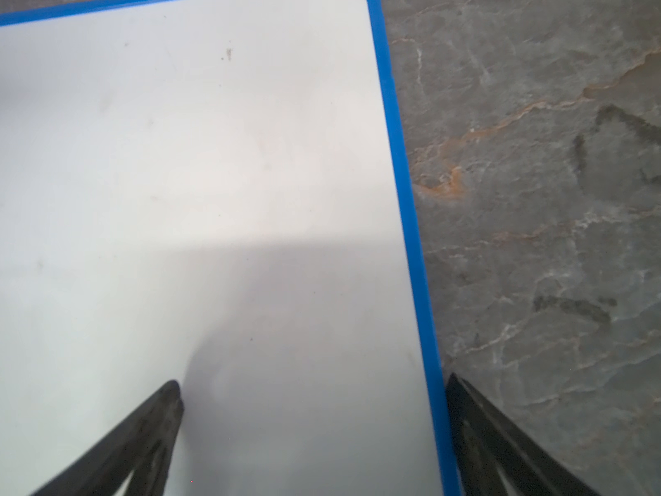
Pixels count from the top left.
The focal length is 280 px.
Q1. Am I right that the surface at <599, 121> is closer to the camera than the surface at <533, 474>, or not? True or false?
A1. false

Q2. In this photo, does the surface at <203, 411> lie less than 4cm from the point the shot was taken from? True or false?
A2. false

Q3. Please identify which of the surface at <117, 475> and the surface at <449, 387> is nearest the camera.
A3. the surface at <117, 475>

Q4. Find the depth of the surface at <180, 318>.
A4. 9.9cm

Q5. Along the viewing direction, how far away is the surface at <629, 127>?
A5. 11.8cm

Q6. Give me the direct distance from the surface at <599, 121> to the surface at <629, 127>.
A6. 1.1cm

